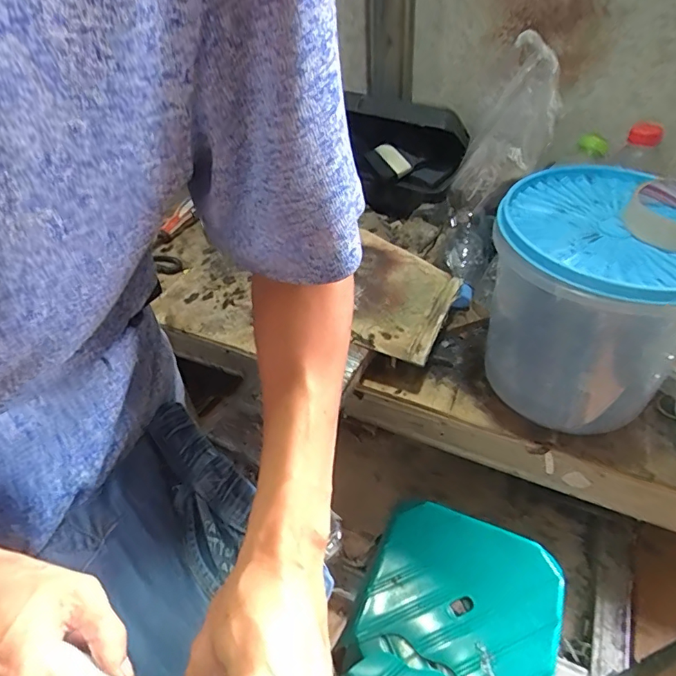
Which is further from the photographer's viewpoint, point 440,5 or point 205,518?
point 440,5

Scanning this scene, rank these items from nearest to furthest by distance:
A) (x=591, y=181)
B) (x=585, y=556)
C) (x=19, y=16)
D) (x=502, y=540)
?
(x=19, y=16)
(x=591, y=181)
(x=502, y=540)
(x=585, y=556)

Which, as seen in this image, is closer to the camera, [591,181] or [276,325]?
[276,325]

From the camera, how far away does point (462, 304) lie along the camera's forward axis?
23.93 inches

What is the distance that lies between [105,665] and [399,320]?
39.2 cm

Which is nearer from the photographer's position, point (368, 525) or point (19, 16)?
point (19, 16)

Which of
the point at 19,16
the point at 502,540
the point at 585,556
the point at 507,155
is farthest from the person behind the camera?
the point at 585,556

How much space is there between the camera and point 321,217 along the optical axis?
0.927 ft

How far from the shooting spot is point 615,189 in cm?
45.2

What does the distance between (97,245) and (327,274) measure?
135 mm

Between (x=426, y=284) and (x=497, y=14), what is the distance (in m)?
0.497

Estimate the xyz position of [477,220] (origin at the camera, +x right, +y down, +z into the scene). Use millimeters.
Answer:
(188, -159, 649)

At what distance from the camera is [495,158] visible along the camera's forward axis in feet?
2.178

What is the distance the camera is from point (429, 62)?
2.763 ft

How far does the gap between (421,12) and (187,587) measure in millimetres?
901

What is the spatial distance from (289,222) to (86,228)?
4.19 inches

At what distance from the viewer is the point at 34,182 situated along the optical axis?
195 millimetres

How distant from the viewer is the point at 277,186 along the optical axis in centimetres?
26.2

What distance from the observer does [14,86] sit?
0.559ft

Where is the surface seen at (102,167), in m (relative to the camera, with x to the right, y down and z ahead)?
(-0.102, -0.074, 0.209)

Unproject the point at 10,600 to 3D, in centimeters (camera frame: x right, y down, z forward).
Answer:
(-18.4, 14.7, 27.0)

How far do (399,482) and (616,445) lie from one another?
92.9cm

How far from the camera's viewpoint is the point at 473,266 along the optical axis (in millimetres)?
638
